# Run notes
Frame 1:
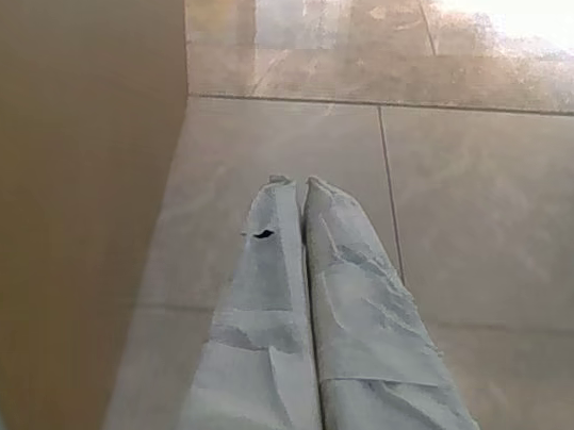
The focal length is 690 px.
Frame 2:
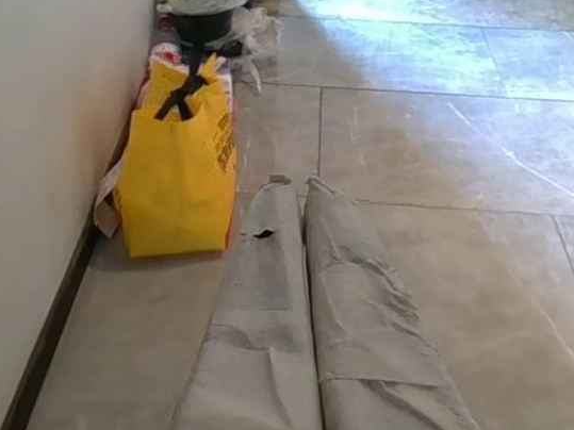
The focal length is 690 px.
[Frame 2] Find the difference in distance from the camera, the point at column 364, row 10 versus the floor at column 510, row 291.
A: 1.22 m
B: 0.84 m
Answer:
B
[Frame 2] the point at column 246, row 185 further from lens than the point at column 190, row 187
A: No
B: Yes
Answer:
B
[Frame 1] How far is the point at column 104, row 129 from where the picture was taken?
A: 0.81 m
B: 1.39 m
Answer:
A
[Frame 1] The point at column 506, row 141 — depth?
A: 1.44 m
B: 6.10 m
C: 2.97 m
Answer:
A
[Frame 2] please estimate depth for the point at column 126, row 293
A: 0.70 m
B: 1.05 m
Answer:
B
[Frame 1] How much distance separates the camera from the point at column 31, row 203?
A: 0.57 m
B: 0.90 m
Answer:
A
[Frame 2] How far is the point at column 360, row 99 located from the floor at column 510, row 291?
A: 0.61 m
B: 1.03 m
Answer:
A
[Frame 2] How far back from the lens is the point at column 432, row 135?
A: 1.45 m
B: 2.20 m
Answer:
A
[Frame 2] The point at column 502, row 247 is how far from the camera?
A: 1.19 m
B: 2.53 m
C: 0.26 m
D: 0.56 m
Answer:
A
